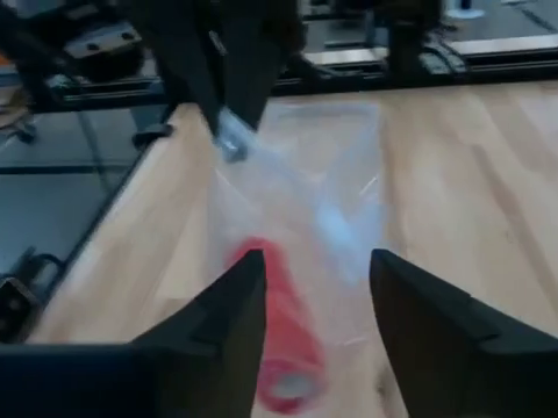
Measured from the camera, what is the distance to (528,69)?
0.541 metres

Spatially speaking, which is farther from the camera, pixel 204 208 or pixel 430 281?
pixel 204 208

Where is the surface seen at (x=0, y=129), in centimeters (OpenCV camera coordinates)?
(-118.8, -34.0, 161.2)

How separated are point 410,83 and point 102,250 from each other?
1.578 feet

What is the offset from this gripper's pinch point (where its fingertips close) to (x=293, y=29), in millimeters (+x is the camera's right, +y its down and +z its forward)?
(-5, -102, 67)

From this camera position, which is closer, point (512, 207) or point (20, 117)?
point (512, 207)

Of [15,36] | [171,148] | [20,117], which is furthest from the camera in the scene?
[20,117]

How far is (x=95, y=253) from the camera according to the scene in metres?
0.374

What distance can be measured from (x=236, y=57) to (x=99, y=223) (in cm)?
31.9

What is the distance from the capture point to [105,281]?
34.4cm

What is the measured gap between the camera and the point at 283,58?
18.6 centimetres

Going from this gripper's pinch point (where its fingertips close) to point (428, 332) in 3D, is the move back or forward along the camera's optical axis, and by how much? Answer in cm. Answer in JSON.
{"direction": "back", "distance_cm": 3.8}

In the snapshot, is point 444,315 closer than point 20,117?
Yes

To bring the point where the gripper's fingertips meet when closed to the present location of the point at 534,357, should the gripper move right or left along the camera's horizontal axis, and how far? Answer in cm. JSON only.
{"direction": "right", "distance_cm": 2.0}

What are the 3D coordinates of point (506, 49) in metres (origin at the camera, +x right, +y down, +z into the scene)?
(0.372, -0.262, 0.607)

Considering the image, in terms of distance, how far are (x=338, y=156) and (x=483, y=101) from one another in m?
0.233

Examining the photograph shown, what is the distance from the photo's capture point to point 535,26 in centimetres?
283.8

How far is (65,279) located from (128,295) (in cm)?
7.3

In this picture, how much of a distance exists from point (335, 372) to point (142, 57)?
232mm

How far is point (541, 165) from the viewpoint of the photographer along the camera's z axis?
0.395 meters

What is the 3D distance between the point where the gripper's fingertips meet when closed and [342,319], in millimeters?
190

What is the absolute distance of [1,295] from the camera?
0.941 ft

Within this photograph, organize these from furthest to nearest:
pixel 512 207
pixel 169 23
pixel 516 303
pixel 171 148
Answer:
pixel 171 148 > pixel 512 207 > pixel 516 303 > pixel 169 23

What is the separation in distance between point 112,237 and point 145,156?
0.158 meters

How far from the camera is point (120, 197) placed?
0.443 metres

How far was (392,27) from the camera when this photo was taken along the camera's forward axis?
20.61 inches

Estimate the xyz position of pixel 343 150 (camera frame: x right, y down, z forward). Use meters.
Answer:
(0.079, -0.072, 0.464)
